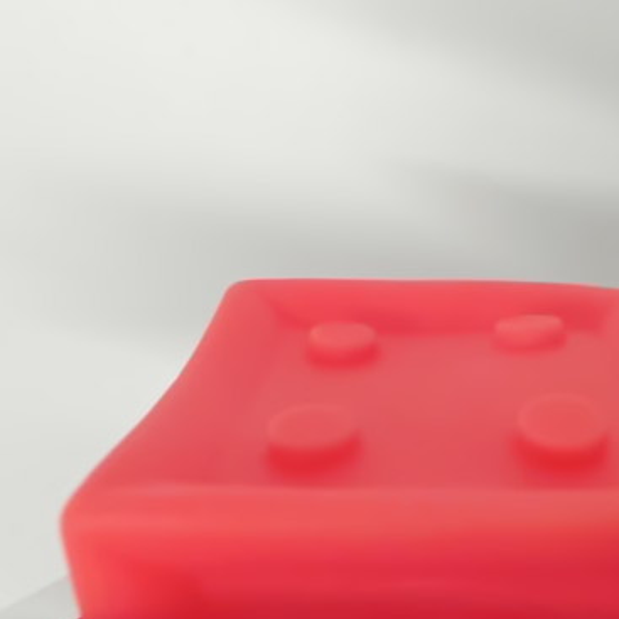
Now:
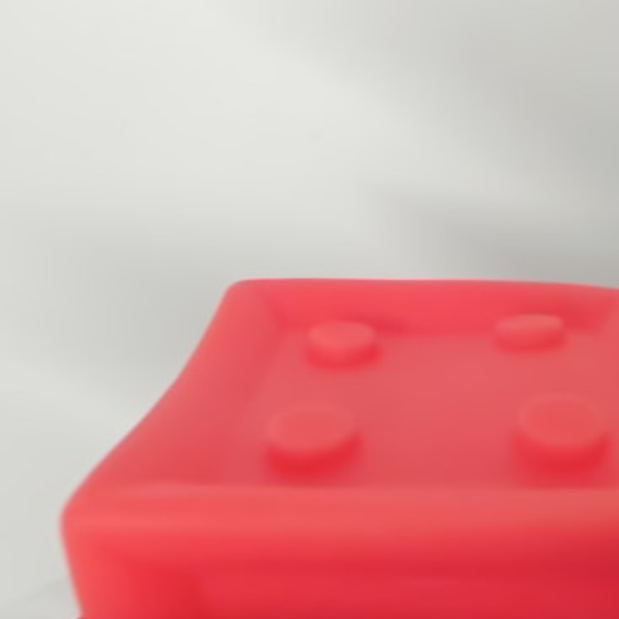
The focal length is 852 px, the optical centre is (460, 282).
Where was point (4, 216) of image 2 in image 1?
[89, 409]
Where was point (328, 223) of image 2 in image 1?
hidden
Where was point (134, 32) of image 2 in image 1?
[170, 238]
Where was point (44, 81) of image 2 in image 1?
[102, 292]
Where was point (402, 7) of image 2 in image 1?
[393, 173]
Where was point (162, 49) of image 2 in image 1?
[196, 247]
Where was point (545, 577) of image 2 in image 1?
moved
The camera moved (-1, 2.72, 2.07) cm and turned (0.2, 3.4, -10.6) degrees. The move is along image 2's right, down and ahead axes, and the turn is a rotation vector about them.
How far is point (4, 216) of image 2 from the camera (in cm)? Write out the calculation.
Same point in image 1: (89, 409)
Lens distortion: small
Corrected for the turn = (89, 409) rotated by (-0.2, -3.4, 10.6) degrees = (9, 338)
Parallax in y = 338 − 216 = 122 px
Pixels from centre = 338 − 282 = 56 px
Depth = (focal length × move down − pixels from centre × move ahead) / parallax = (852 × 2.72 − 56 × 2.07) / 122 = (2317.44 − 115.92) / 122 = 2201.52 / 122 = 18.0 cm
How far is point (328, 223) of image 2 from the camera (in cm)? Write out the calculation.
Same point in image 1: hidden, so can't triangulate
Estimated depth ≈ 18.3 cm
